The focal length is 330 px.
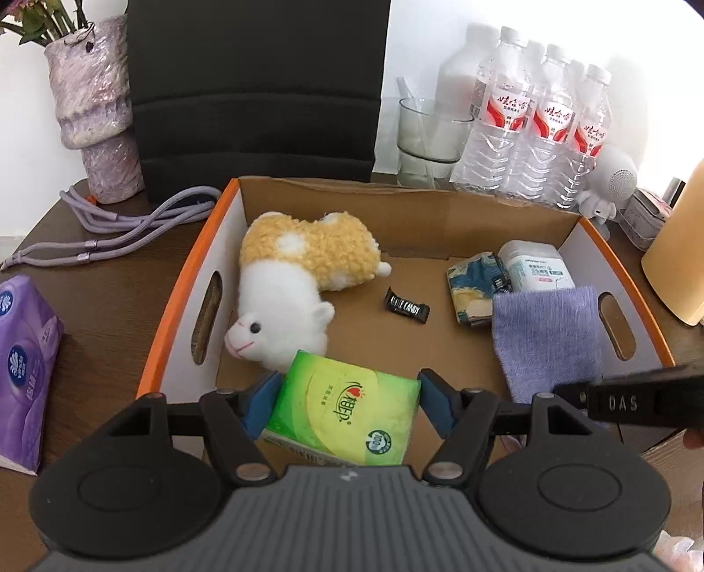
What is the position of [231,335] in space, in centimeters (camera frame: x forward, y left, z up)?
(18.7, 7.1, -2.5)

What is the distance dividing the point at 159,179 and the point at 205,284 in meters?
0.213

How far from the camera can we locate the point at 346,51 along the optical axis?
0.713 ft

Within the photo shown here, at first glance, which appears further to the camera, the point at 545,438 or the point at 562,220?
the point at 562,220

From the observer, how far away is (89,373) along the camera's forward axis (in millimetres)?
192

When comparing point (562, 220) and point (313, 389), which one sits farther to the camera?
point (562, 220)

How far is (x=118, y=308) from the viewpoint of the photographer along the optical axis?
0.235 meters

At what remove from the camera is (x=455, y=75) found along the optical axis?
0.310 meters

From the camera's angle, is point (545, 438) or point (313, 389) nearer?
point (545, 438)

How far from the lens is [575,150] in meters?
0.313

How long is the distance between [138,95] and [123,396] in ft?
0.927

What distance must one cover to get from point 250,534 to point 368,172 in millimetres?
310

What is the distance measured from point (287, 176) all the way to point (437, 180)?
0.173m

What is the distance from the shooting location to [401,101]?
1.100ft

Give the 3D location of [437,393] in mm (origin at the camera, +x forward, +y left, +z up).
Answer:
(116, -33, -37)

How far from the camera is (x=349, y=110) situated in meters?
0.259

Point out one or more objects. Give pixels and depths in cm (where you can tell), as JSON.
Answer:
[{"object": "brown wooden table", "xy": [110, 286], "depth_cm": 25.0}, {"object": "white wipes pack", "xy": [539, 266], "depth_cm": 24.2}, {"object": "orange-rimmed cardboard box", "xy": [176, 308], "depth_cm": 15.5}, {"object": "folded purple towel", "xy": [546, 339], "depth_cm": 20.6}, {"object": "purple tissue pack", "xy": [27, 352]}, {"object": "small black candy wrapper", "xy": [407, 307], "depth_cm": 25.1}]

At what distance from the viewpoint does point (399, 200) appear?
255 mm
